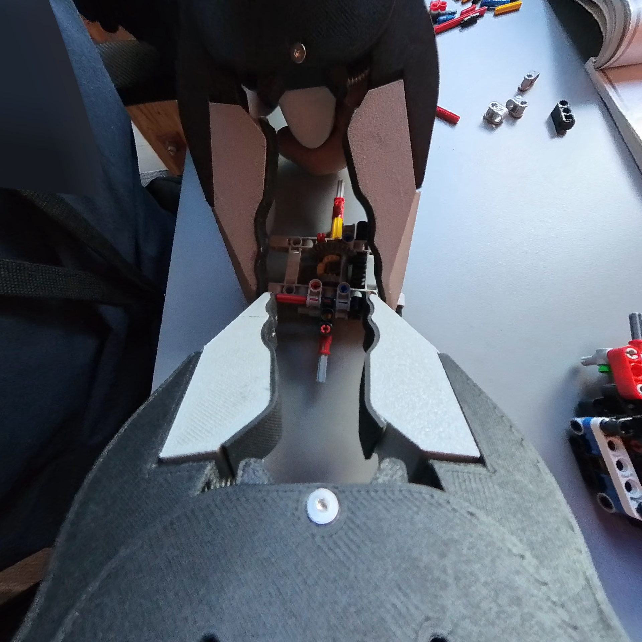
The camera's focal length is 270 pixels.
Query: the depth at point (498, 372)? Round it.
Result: The depth at point (498, 372) is 0.15 m.
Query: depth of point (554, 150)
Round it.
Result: Point (554, 150) is at a depth of 0.19 m.
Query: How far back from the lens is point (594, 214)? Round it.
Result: The depth at point (594, 214) is 0.18 m.
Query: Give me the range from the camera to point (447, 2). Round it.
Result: The depth of point (447, 2) is 0.26 m.
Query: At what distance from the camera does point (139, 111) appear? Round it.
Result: The range from the camera to point (139, 111) is 0.89 m.
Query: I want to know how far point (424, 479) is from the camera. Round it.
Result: Looking through the camera, point (424, 479) is about 0.06 m away.
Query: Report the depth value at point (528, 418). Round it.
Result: The range from the camera to point (528, 418) is 0.14 m.
